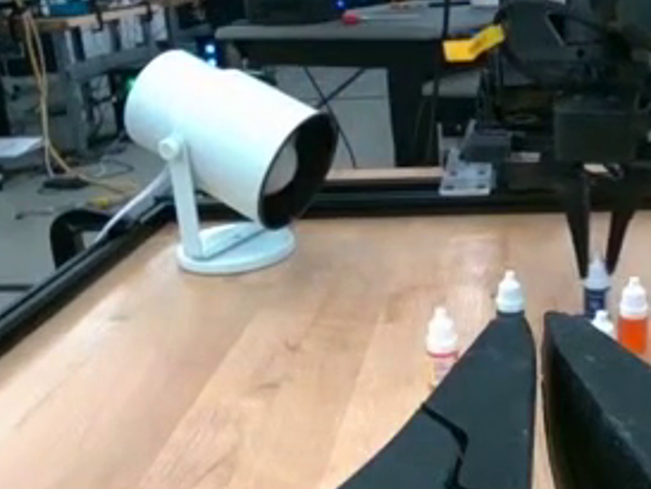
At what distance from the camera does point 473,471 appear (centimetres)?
6.3 cm
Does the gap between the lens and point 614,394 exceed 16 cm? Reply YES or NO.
NO
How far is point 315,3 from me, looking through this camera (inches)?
53.8 in
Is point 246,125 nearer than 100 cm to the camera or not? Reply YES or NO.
YES
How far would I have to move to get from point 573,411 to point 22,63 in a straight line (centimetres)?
413.1 cm
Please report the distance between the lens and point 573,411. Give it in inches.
3.4 in
